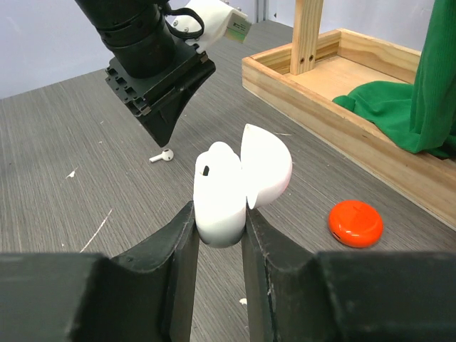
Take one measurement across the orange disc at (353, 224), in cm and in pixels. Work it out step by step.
True size ≈ 4.8 cm
Edge pixels: (328, 224), (382, 224)
Size in pixels = 382 - 328 = 54 px
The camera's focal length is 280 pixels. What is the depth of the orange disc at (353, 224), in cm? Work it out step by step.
Depth = focal length × true size / size in pixels = 280 × 4.8 / 54 = 24.9 cm
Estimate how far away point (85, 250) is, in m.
0.283
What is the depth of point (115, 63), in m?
0.287
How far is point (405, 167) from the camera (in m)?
0.287
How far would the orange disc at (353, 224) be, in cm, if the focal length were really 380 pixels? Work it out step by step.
Depth = focal length × true size / size in pixels = 380 × 4.8 / 54 = 33.8 cm
